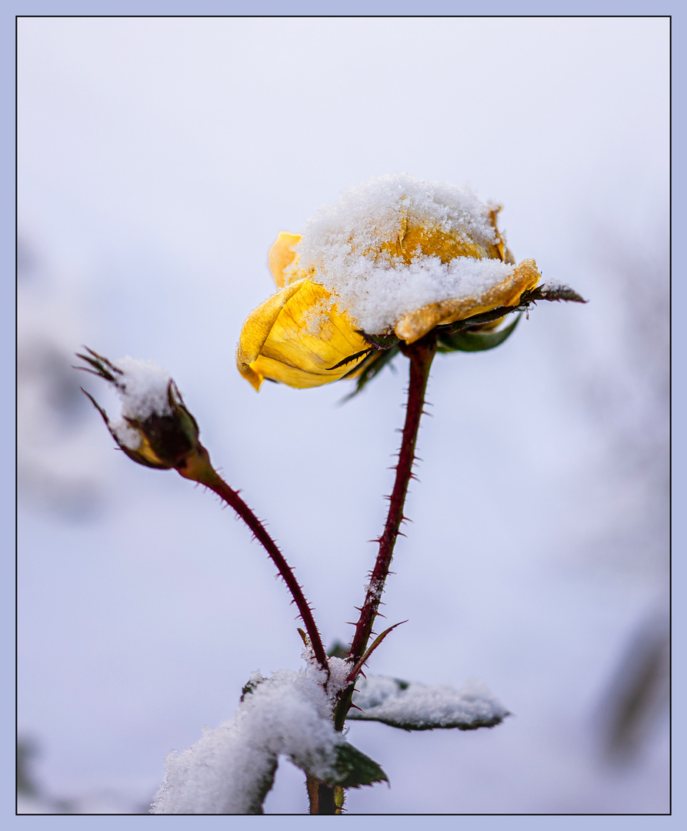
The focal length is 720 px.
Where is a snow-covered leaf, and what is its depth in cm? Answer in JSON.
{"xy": [425, 705], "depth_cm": 15.2}
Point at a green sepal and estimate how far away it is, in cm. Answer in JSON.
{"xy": [474, 339], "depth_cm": 15.0}
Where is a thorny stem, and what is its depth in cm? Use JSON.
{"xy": [398, 492], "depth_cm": 12.9}
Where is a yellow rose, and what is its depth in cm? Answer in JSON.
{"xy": [376, 279], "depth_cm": 12.0}
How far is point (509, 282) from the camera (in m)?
0.118
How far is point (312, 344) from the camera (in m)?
0.130
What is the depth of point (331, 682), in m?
0.124
